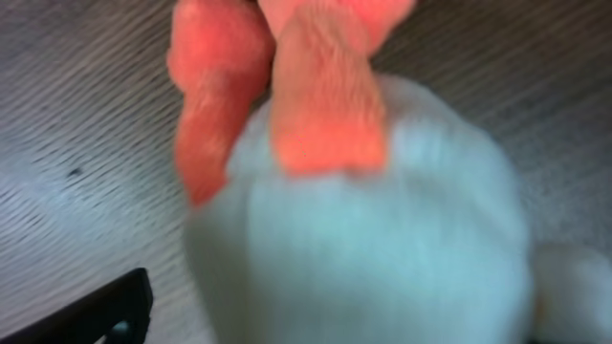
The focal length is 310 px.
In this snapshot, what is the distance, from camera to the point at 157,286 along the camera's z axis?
122 millimetres

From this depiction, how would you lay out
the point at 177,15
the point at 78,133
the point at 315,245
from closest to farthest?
the point at 315,245 < the point at 177,15 < the point at 78,133

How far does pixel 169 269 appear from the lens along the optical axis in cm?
12.0

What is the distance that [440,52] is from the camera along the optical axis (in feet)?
0.339

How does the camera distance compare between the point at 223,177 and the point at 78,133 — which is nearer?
the point at 223,177

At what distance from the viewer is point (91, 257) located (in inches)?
4.67

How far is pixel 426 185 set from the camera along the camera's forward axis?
7.0 centimetres

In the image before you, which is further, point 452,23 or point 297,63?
point 452,23

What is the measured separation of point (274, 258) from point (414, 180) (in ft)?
0.116

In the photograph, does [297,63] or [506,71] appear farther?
[506,71]

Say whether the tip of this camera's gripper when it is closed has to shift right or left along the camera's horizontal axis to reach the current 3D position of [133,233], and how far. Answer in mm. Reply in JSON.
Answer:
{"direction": "left", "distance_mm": 64}

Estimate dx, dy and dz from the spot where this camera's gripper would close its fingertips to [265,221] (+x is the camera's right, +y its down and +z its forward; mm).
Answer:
(-8, -24, -28)

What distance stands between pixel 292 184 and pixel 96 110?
8.2 centimetres

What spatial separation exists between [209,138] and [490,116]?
9.5 centimetres

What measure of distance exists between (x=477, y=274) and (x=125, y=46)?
11.9 cm

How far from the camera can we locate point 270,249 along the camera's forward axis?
6.6 centimetres

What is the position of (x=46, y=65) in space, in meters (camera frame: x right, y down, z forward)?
(-0.085, -0.035, 0.102)

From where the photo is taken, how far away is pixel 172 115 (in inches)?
4.18

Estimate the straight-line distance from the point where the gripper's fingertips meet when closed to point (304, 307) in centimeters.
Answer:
3.3

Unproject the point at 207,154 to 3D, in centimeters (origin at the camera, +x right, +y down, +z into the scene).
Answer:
(-2.5, -0.4, 8.1)

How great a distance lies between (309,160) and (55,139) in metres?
0.096

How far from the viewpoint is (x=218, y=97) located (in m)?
0.083

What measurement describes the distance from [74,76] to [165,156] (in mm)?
39

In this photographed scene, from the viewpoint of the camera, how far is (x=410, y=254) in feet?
0.208

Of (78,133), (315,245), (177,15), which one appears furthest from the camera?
(78,133)

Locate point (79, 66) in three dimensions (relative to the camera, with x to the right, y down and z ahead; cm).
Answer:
(-7.4, -3.5, 10.2)

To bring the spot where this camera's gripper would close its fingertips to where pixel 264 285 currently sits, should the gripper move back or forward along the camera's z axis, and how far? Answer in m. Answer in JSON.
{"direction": "back", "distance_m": 0.029}
